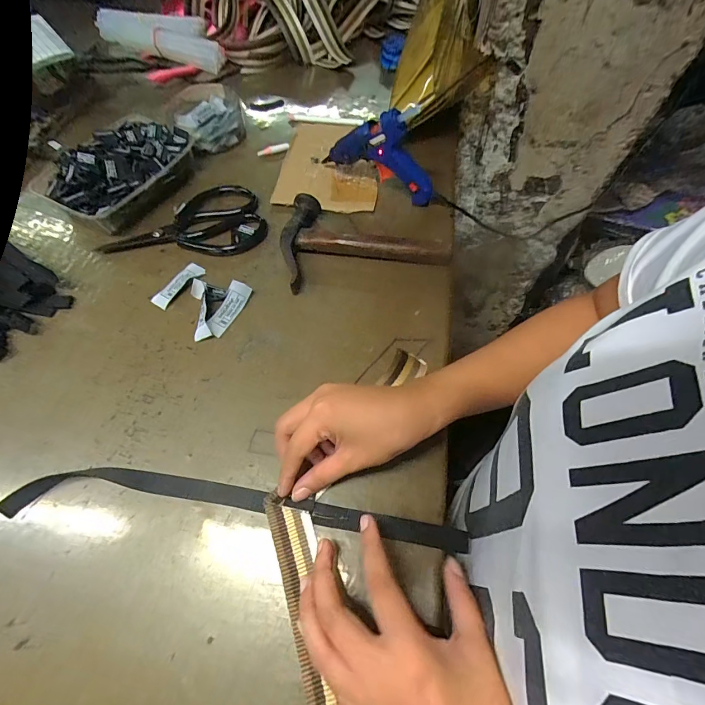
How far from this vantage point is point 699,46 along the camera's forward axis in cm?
37.7

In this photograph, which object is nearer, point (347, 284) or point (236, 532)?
point (236, 532)

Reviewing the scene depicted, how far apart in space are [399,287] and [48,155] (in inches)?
21.37

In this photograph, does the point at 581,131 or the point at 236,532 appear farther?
the point at 581,131

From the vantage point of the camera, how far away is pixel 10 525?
11.59 inches

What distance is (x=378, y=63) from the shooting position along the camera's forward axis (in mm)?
627

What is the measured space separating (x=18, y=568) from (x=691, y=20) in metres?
0.741

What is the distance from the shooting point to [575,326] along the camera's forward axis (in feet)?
1.067

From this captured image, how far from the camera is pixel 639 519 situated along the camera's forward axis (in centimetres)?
16.4

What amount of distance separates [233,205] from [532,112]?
1.218 ft

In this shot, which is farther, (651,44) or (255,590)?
(651,44)

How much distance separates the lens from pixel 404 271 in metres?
0.423

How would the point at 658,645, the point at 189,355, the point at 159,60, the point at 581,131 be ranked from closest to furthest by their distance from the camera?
the point at 658,645 → the point at 189,355 → the point at 581,131 → the point at 159,60

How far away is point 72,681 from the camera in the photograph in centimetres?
25.6

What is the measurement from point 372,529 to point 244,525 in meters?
0.110

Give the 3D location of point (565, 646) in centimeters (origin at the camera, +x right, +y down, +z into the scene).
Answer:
(9.3, 12.8, 16.6)

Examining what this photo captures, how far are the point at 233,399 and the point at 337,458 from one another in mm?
126

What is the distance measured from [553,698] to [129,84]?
841mm

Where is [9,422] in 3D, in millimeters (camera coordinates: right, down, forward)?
(-305, 62, 339)

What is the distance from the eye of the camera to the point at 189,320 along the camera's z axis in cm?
39.1

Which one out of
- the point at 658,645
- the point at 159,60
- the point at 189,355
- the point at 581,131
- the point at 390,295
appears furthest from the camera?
the point at 159,60

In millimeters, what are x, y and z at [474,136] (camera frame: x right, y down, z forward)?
(176, -312, 550)

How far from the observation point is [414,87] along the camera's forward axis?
531 millimetres
